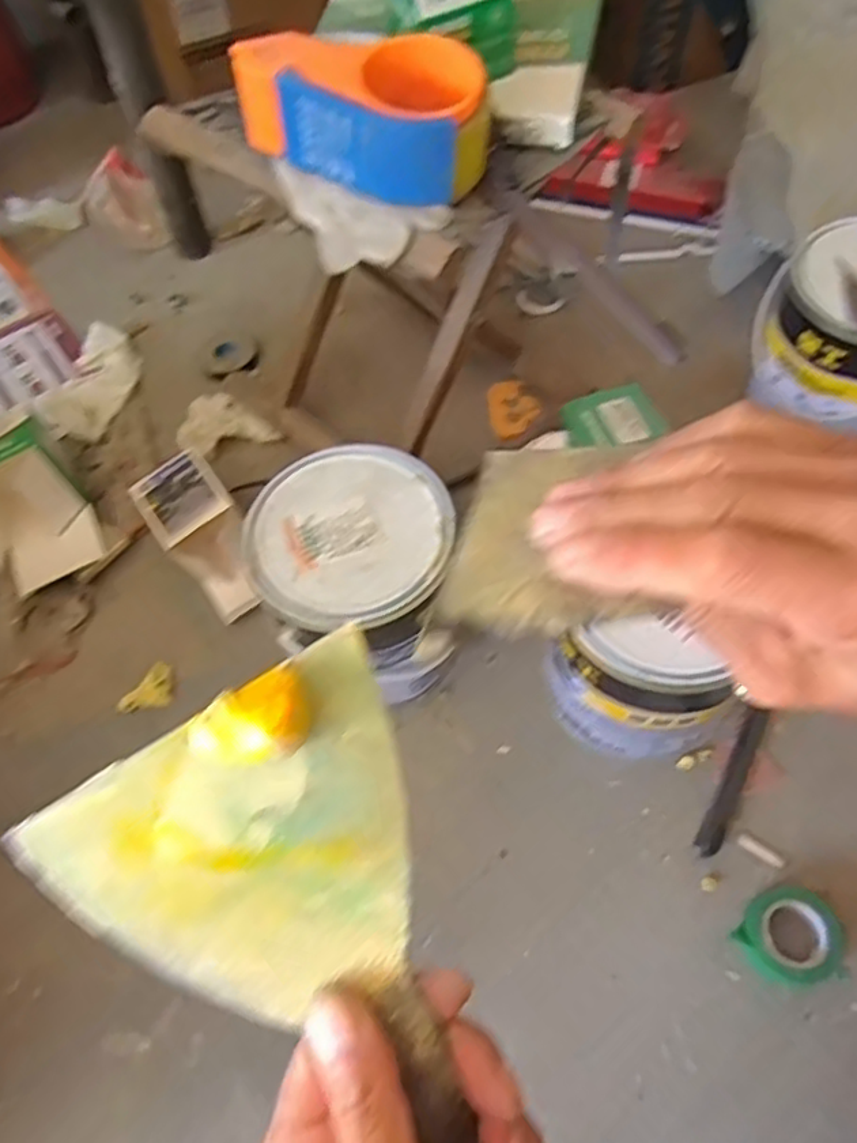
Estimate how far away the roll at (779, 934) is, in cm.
56.3
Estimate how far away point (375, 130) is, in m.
0.48
